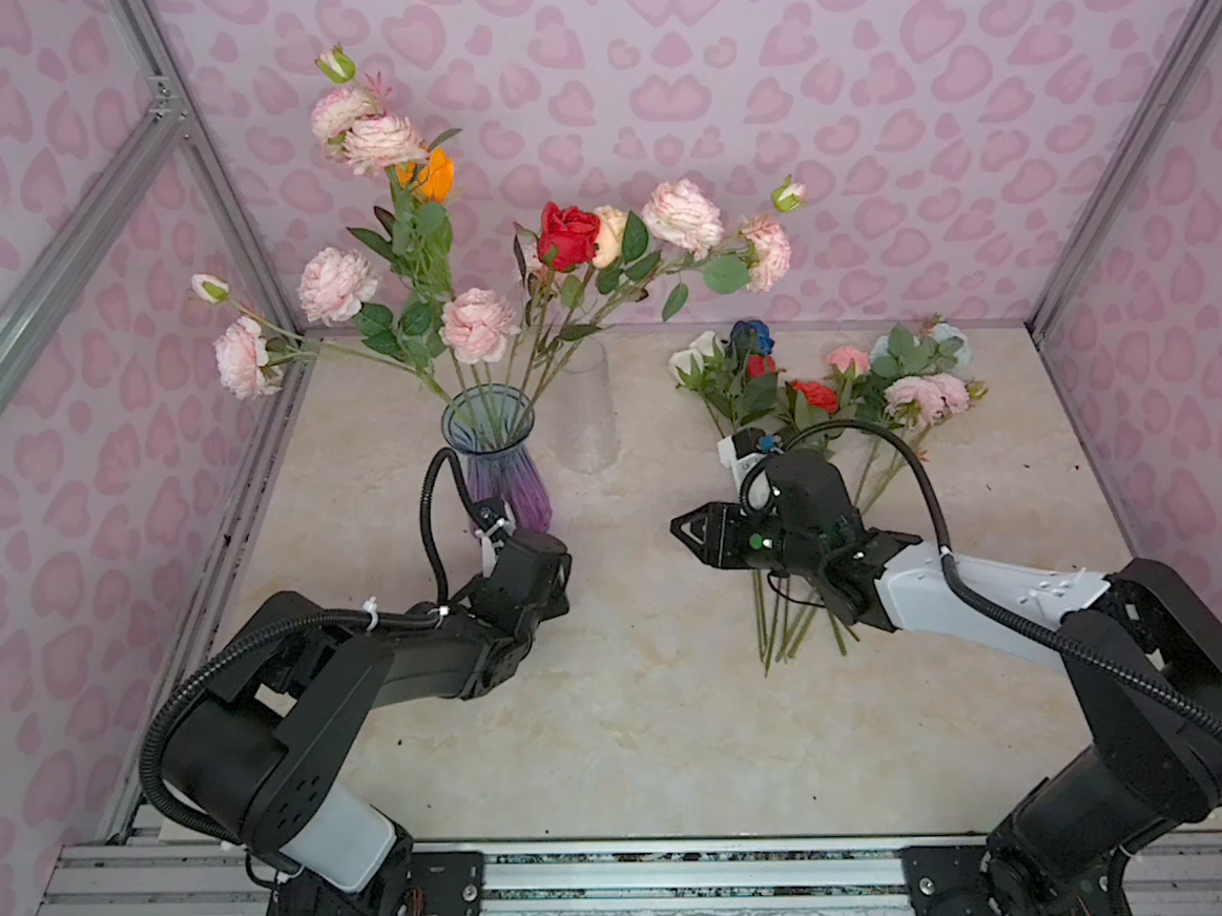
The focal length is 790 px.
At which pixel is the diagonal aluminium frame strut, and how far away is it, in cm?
(154, 142), 88.5 cm
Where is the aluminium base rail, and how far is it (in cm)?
(1176, 889), 75.6 cm
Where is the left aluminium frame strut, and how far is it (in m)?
(148, 14), 0.875 m
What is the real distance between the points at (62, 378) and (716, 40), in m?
0.80
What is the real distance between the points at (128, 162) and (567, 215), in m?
0.53
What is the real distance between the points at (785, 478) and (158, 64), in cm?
84.6
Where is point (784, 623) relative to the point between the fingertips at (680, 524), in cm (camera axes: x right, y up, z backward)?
12.3, -12.0, -2.7
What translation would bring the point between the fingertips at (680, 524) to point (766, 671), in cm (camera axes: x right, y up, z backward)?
9.7, -16.6, 0.3
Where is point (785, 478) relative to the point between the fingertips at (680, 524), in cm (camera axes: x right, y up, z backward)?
8.3, 7.1, 17.9
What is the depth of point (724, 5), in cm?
90.7
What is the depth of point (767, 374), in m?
1.14
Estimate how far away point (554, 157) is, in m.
1.04
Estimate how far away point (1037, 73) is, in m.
0.96
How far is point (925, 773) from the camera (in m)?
0.82
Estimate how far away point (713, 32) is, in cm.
93.0
